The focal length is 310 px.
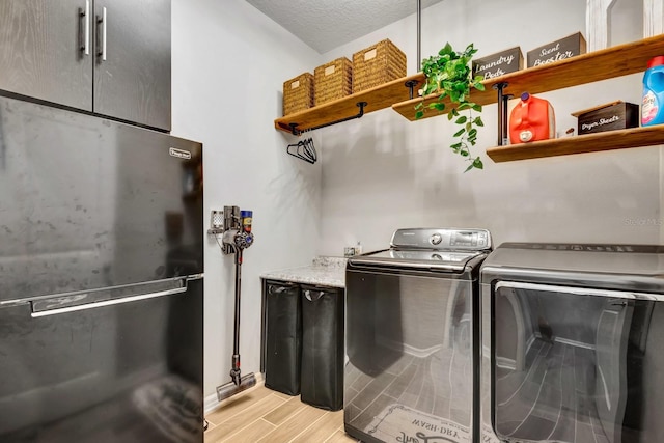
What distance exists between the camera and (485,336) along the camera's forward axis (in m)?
1.41

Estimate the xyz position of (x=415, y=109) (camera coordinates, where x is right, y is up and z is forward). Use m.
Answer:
(0.54, 0.73, 2.01)

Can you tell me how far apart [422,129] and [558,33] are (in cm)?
100

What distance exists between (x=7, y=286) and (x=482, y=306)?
1840 mm

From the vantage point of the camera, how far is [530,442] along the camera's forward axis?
4.31 ft

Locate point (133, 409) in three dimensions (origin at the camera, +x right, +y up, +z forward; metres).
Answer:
(-0.87, -0.82, 1.34)

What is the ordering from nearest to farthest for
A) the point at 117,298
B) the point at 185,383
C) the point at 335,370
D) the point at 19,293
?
the point at 19,293 → the point at 117,298 → the point at 185,383 → the point at 335,370

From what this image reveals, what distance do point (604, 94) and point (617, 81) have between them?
0.09m

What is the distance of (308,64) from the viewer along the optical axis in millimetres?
2971

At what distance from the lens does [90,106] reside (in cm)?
133

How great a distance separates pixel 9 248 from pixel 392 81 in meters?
2.07

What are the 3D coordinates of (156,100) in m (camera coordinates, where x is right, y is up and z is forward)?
(-0.90, 0.62, 1.58)

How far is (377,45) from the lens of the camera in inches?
83.5

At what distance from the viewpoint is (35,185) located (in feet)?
3.61

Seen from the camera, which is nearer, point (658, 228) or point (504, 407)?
point (504, 407)

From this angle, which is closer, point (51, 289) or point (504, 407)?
point (51, 289)

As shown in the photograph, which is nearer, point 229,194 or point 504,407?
point 504,407

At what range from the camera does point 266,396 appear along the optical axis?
7.43 feet

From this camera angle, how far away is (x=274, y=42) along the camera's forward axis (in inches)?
102

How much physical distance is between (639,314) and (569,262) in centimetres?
28

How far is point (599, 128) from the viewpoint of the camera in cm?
154

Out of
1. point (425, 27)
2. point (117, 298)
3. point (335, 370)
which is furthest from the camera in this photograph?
point (425, 27)

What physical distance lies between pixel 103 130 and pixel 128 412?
3.94ft
